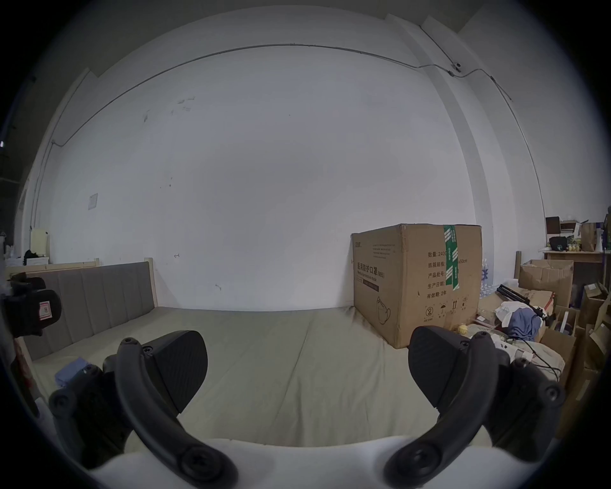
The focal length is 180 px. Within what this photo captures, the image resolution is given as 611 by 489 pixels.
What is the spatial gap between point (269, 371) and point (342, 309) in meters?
0.715

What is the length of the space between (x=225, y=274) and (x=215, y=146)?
95.7 centimetres

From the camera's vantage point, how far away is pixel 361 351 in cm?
60.4

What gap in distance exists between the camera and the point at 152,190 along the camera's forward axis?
3.585 feet

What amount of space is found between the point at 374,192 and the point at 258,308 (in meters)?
1.146

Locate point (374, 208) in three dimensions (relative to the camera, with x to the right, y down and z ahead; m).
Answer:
(0.486, -0.257, 1.202)

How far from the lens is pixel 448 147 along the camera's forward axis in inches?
50.02

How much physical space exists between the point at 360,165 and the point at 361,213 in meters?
0.362

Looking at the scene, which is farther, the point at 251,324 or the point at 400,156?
the point at 400,156

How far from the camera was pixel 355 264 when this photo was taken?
1.145 m

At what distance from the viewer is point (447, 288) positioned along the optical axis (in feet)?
1.950

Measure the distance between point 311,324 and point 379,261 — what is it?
1.585 ft

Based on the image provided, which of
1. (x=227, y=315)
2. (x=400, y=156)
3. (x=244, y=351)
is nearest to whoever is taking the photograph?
(x=244, y=351)

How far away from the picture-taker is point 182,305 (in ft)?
3.622

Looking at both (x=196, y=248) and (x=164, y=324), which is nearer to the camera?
(x=164, y=324)

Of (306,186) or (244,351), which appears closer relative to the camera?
(244,351)

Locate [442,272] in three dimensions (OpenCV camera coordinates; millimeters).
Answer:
(556, 110, 594)

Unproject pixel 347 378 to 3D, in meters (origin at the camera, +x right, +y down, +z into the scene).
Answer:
(0.131, 0.415, 0.457)

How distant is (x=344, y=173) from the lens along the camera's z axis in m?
1.192

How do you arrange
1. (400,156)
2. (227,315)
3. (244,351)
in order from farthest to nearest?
(400,156)
(227,315)
(244,351)

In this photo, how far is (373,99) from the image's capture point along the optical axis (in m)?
1.221

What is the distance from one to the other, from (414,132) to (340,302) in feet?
5.243

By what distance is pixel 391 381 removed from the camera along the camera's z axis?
403 millimetres
